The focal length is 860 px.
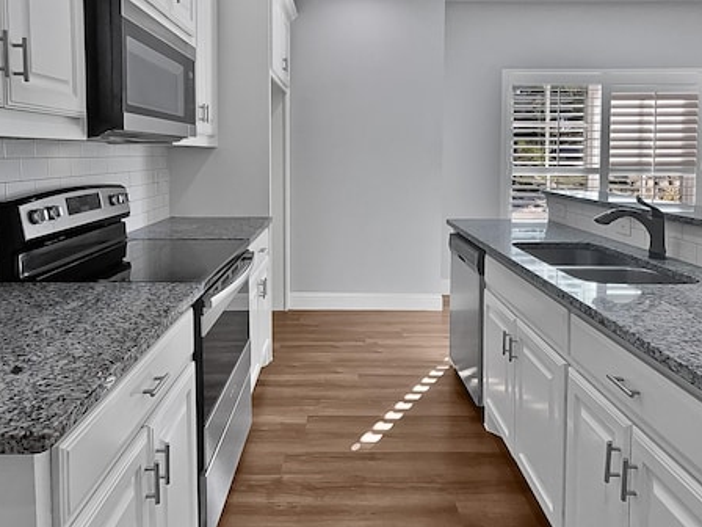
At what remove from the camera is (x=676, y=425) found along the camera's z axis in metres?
1.49

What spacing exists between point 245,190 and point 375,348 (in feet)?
4.18

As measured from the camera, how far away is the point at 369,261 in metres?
6.62

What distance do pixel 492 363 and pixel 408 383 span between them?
3.67 feet

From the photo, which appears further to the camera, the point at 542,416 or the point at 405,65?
the point at 405,65

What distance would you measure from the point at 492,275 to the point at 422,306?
3.21 meters

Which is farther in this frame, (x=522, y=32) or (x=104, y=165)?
(x=522, y=32)

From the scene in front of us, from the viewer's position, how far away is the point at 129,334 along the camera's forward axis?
1.64 m

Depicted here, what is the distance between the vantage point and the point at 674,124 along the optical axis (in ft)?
24.2

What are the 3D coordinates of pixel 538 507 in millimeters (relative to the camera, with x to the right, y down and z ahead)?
(624, 812, 2856)

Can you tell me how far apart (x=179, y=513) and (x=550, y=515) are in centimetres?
104

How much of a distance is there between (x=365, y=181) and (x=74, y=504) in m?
5.47

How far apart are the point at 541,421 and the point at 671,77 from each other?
5.67 metres

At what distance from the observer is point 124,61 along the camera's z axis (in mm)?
2245

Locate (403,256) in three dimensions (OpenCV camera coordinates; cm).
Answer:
(40, -5, 660)

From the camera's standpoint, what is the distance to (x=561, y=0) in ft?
23.5

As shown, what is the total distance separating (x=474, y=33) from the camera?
7270 mm

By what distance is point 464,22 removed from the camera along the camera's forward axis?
7.26 meters

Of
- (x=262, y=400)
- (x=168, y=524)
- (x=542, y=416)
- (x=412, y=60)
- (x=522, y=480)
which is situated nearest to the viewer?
(x=168, y=524)

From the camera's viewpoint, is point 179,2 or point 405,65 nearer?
point 179,2

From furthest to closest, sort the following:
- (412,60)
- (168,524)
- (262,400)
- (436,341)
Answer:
(412,60) > (436,341) > (262,400) > (168,524)

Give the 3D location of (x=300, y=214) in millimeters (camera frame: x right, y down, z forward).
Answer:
(-389, -377, 6594)

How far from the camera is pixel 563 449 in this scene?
7.42 ft
